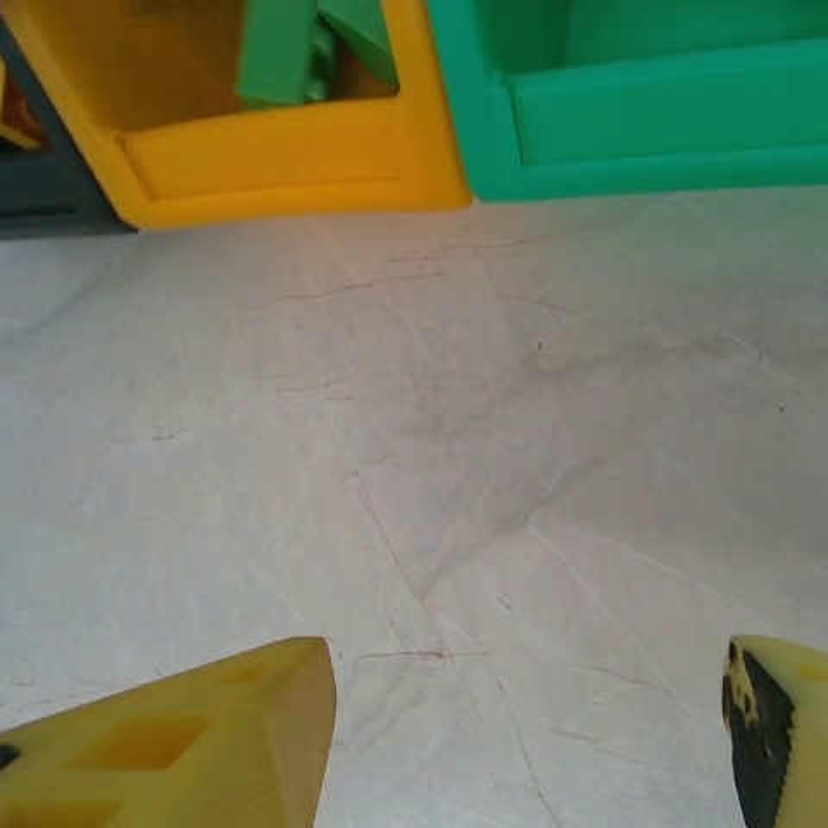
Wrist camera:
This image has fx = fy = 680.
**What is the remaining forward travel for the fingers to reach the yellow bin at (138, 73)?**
16.3cm

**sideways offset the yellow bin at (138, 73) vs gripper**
11.8cm to the left

